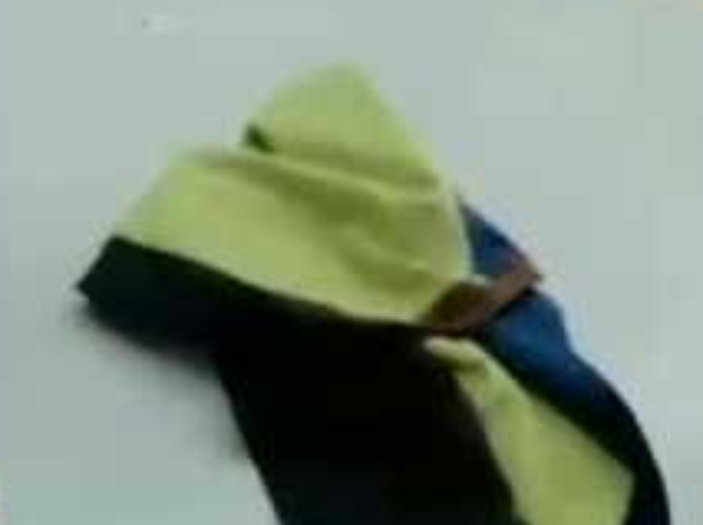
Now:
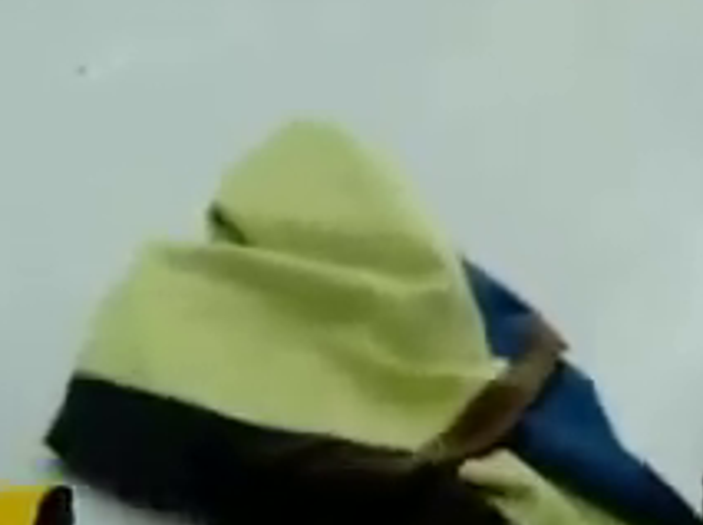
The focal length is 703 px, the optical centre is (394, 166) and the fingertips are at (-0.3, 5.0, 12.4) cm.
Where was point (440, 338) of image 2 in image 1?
[425, 241]
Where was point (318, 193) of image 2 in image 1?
[340, 121]
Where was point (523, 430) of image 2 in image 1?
[488, 328]
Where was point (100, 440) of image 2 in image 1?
[125, 290]
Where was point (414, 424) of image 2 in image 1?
[395, 306]
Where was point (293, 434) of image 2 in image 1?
[290, 300]
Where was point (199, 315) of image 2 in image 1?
[224, 203]
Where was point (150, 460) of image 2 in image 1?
[164, 309]
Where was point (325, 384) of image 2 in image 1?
[323, 266]
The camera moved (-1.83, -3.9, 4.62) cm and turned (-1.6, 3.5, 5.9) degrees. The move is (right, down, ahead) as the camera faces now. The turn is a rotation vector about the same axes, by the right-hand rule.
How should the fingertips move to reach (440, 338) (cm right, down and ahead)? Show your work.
In image 1: (425, 241)
Lens distortion: small
Without the rotation = (425, 241) rotated by (1.6, -3.5, -5.9) degrees = (389, 220)
Parallax in y = 220 − 338 = -118 px
Pixels from centre = 220 − 166 = 54 px
Depth = (focal length × move down − pixels from centre × move ahead) ÷ parallax = (703 × (-3.9) − 54 × 4.62) ÷ (-118) = (-2741.7 − 249.48) ÷ (-118) = -2991.18 ÷ (-118) = 25.3 cm
Right of the camera = (x − centre x) × depth ÷ focal length = (440 − 394) × 25.3 ÷ 703 = 1.7 cm
Down from the camera = (y − centre y) × depth ÷ focal length = (338 − 166) × 25.3 ÷ 703 = 6.2 cm
From the fingertips = (right, down, depth) − fingertips = (1.7, 6.2, 25.3) − (-0.3, 5.0, 12.4) = (2.0, 1.2, 12.9) cm
Would closing now pinch that exact spot? no
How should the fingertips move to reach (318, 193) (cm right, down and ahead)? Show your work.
In image 1: (340, 121)
Lens distortion: small
Without the rotation = (340, 121) rotated by (1.6, -3.5, -5.9) degrees = (291, 109)
Parallax in y = 109 − 193 = -84 px
Pixels from centre = 109 − 166 = -57 px
Depth = (focal length × move down − pixels from centre × move ahead) ÷ parallax = (703 × (-3.9) − (-57) × 4.62) ÷ (-84) = (-2741.7 − (-263.34)) ÷ (-84) = -2478.36 ÷ (-84) = 29.5 cm
Right of the camera = (x − centre x) × depth ÷ focal length = (318 − 394) × 29.5 ÷ 703 = -3.2 cm
Down from the camera = (y − centre y) × depth ÷ focal length = (193 − 166) × 29.5 ÷ 703 = 1.1 cm
From the fingertips = (right, down, depth) − fingertips = (-3.2, 1.1, 29.5) − (-0.3, 5.0, 12.4) = (-2.9, -3.9, 17.1) cm
Would closing now pinch that exact spot? no
